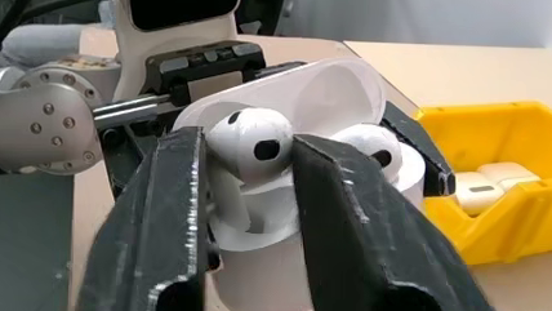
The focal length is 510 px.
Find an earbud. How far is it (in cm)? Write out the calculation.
Pixel: (252, 140)
Endpoints: (226, 168), (284, 117)
Span in pixels = sqrt((284 - 226)^2 + (168 - 117)^2) = 77 px
True span: about 1.5 cm
Distance from the camera = focal length * true span / span in pixels = 510 * 1.5 / 77 = 9.9 cm
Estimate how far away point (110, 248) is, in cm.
6.3
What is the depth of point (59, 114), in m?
0.246
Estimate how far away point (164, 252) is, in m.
0.062
